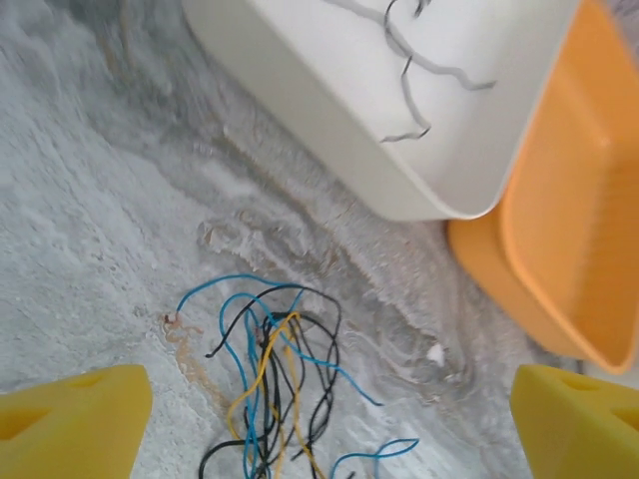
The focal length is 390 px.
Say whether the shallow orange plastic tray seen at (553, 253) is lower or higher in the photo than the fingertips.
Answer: Higher
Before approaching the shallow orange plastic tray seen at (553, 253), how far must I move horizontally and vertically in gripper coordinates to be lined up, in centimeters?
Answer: Right by 25.6 cm, down by 13.4 cm
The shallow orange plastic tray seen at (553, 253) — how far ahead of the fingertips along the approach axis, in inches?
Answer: 12.9 in
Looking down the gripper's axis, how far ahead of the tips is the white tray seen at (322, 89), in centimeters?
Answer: 15.3 cm
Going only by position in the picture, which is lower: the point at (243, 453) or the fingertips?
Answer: The point at (243, 453)
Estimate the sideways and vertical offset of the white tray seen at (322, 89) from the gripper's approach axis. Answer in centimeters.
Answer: Left by 0.4 cm, up by 5.4 cm
